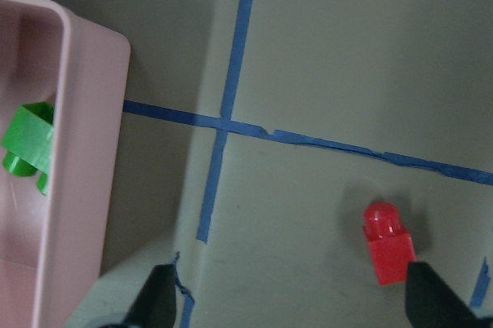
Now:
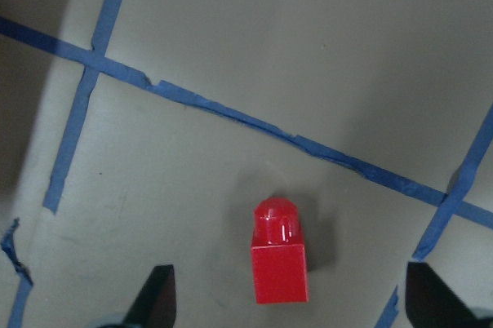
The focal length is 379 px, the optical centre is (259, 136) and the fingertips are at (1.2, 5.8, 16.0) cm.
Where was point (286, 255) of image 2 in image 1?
[397, 244]
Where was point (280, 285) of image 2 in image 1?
[395, 268]
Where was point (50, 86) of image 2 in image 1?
[192, 148]
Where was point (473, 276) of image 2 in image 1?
out of view
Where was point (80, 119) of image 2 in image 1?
[217, 169]
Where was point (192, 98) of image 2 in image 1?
[300, 139]
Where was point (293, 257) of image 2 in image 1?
[402, 244]
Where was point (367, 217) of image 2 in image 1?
[451, 205]
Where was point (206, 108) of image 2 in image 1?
[312, 144]
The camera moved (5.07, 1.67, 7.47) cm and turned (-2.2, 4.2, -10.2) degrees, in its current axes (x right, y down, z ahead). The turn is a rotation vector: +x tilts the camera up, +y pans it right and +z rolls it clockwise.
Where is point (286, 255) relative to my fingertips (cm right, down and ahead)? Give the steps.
Same point in image 1: (397, 244)
Lens distortion: small
Corrected for the turn = (397, 244) rotated by (2.2, -4.2, 10.2) degrees = (346, 246)
Disparity in x = 346 - 286 = 60 px
Pixels from centre = 346 - 259 = 87 px
Depth = (focal length * move right - pixels from centre * move ahead) / disparity = (379 * 5.07 - 87 * 7.47) / 60 = (1921.53 - 649.89) / 60 = 1271.64 / 60 = 21.2 cm
Right of the camera = (x - centre x) * depth / focal length = (286 - 259) * 21.2 / 379 = 1.5 cm
Down from the camera = (y - centre y) * depth / focal length = (255 - 136) * 21.2 / 379 = 6.7 cm
Offset = (right, down, depth) - fingertips = (1.5, 6.7, 21.2) - (1.2, 5.8, 16.0) = (0.3, 0.9, 5.2) cm
Between the fingers? no
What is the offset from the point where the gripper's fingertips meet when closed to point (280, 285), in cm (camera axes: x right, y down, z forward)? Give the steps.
Same point in image 1: (395, 268)
Lens distortion: small
Corrected for the turn = (395, 268) rotated by (2.2, -4.2, 10.2) degrees = (340, 268)
Disparity in x = 340 - 280 = 60 px
Pixels from centre = 340 - 259 = 81 px
Depth = (focal length * move right - pixels from centre * move ahead) / disparity = (379 * 5.07 - 81 * 7.47) / 60 = (1921.53 - 605.07) / 60 = 1316.46 / 60 = 21.9 cm
Right of the camera = (x - centre x) * depth / focal length = (280 - 259) * 21.9 / 379 = 1.2 cm
Down from the camera = (y - centre y) * depth / focal length = (285 - 136) * 21.9 / 379 = 8.6 cm
Offset = (right, down, depth) - fingertips = (1.2, 8.6, 21.9) - (1.2, 5.8, 16.0) = (0.0, 2.8, 5.9) cm
Between the fingers? no
